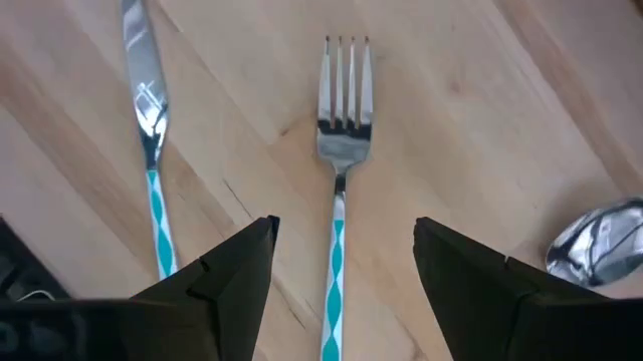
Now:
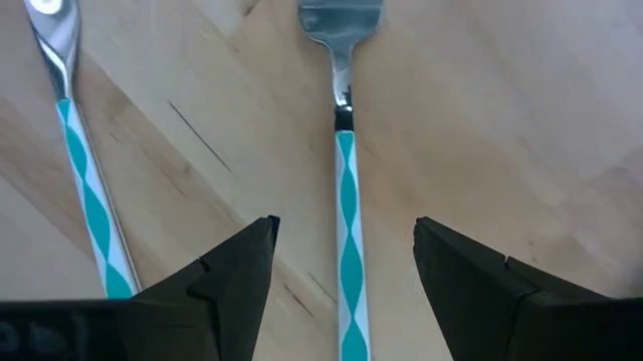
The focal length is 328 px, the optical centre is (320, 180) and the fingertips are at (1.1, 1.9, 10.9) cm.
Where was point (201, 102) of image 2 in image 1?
[245, 182]
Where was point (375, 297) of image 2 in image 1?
[348, 321]
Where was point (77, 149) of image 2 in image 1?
[157, 204]
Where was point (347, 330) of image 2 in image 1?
[327, 342]
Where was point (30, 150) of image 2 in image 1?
[119, 197]
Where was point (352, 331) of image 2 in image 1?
[330, 343]
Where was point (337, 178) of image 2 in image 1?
[331, 248]
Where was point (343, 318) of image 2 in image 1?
[325, 334]
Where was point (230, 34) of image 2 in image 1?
[270, 144]
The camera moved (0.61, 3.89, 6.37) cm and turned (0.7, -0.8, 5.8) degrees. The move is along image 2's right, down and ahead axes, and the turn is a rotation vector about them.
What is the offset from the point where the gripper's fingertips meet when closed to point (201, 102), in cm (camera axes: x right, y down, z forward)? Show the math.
Same point in image 1: (245, 182)
Lens distortion: small
With the camera's turn undone = (245, 182) rotated by (-0.7, 0.8, -5.8) degrees = (251, 193)
Disparity in y = 193 - 102 = 91 px
Pixels from centre = 193 - 180 = 13 px
Depth = (focal length × move down - pixels from centre × move ahead) / disparity = (328 × 3.89 - 13 × 6.37) / 91 = (1275.92 - 82.81) / 91 = 1193.11 / 91 = 13.1 cm
Right of the camera = (x - centre x) × depth / focal length = (201 - 320) × 13.1 / 328 = -4.8 cm
Down from the camera = (y - centre y) × depth / focal length = (102 - 180) × 13.1 / 328 = -3.1 cm
From the fingertips = (right, down, depth) - fingertips = (-4.8, -3.1, 13.1) - (1.1, 1.9, 10.9) = (-5.9, -5.0, 2.2) cm
Between the fingers? no
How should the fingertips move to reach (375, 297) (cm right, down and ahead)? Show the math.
Same point in image 1: (348, 321)
Lens distortion: small, but there's too little parallax to triangulate reliably
Depth ≈ 13.7 cm
Right of the camera = (x - centre x) × depth / focal length = (375 - 320) × 13.7 / 328 = 2.3 cm
Down from the camera = (y - centre y) × depth / focal length = (297 - 180) × 13.7 / 328 = 4.9 cm
From the fingertips = (right, down, depth) - fingertips = (2.3, 4.9, 13.7) - (1.1, 1.9, 10.9) = (1.2, 3.0, 2.8) cm
Between the fingers? no
